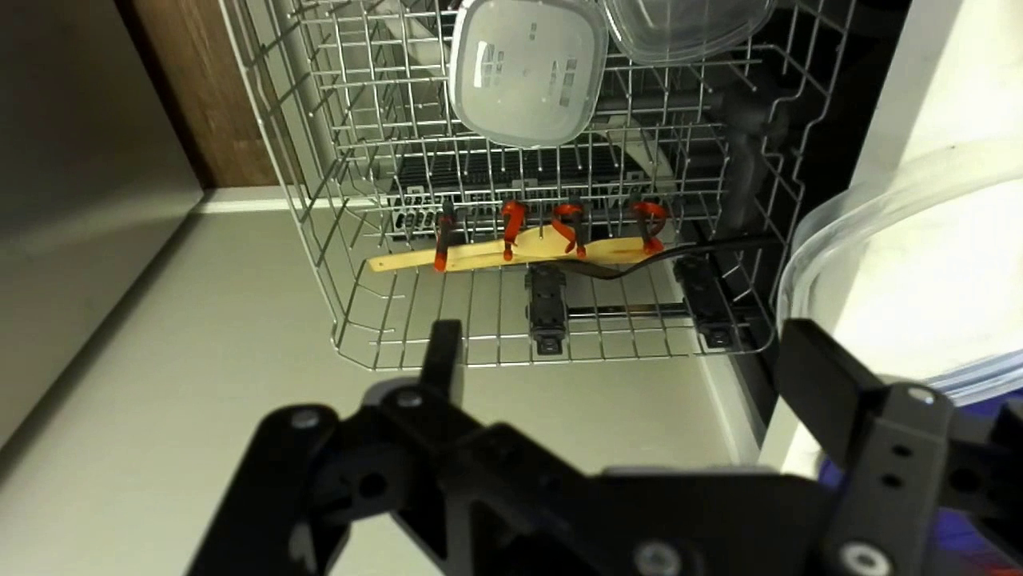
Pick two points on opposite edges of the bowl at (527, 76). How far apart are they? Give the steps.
Physical size ≈ 15.1 cm
Opposite edges: (449, 74), (603, 74)
Size in the image = 603 - 449 = 154 px
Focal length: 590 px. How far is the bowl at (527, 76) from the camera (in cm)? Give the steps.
Distance from the camera = focal length * physical size / size in the image = 590 * 15.1 / 154 = 57.9 cm
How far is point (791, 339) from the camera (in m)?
0.153
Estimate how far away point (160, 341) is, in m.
0.981
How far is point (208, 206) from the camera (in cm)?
131.0
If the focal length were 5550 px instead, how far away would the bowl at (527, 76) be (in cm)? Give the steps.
Distance from the camera = focal length * physical size / size in the image = 5550 * 15.1 / 154 = 544.2 cm
